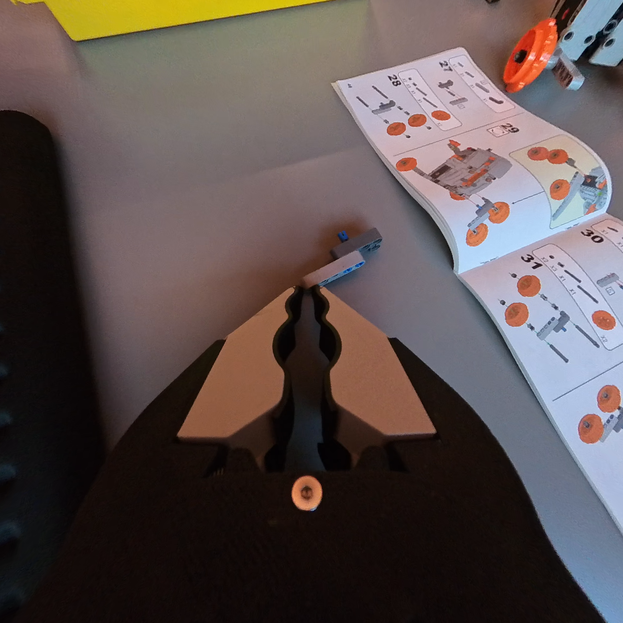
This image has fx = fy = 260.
For the spot at x=474, y=314 versus the worktop at x=189, y=162, closer to the camera is the spot at x=474, y=314.
Depth-wise, of the spot at x=115, y=43 and the booklet at x=472, y=162, the nearer is the booklet at x=472, y=162.
Of the spot at x=512, y=60 and the spot at x=232, y=372, the one farther from the camera is the spot at x=512, y=60.
Seen from the camera, the spot at x=6, y=220 lies at a depth of 0.14m.
The camera is separated from the spot at x=495, y=115 by 0.20m.
From the viewpoint of this photo, the spot at x=526, y=92 is 0.22m away.
